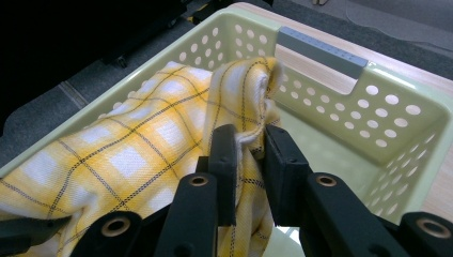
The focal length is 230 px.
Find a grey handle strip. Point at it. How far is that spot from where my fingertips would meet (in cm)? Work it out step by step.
Where the fingertips would meet: pixel (244, 142), depth ~ 11.2 cm
Grey handle strip: pixel (322, 51), depth ~ 18.7 cm
Forward = object depth - fingertip depth = 18.7 - 11.2 = 7.5 cm
Right of the fingertips ~ 6.9 cm
Down from the fingertips ~ -6.8 cm
Distance = sqrt(forward**2 + right**2 + down**2) = sqrt(7.5**2 + 6.9**2 + (-6.8)**2) = 12.3 cm
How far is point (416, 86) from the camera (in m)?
0.160
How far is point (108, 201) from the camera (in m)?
0.096
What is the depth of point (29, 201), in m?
0.097
